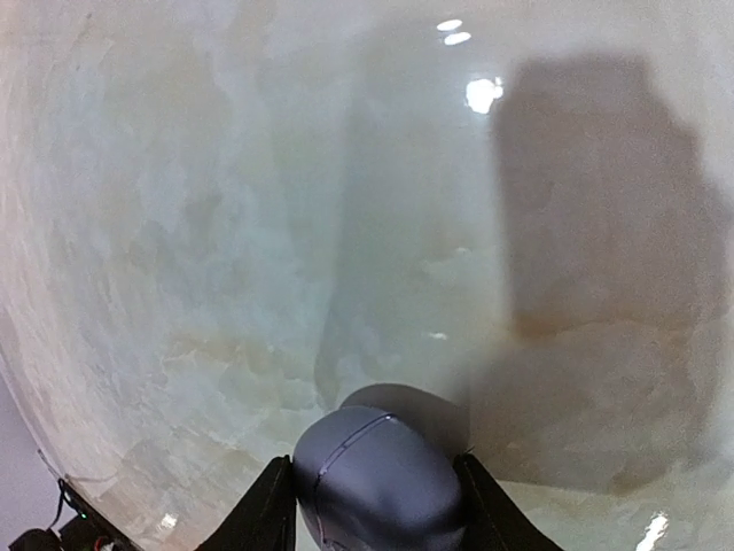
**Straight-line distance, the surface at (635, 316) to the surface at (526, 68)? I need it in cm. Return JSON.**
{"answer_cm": 5.3}

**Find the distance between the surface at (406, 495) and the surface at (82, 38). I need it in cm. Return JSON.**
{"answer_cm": 18.4}

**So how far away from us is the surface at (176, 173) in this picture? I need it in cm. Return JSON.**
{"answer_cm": 10.3}

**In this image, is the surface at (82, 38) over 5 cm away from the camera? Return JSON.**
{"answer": true}

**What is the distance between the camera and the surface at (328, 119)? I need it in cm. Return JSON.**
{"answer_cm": 8.0}

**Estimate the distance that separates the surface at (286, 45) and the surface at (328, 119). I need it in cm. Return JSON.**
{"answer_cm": 2.1}

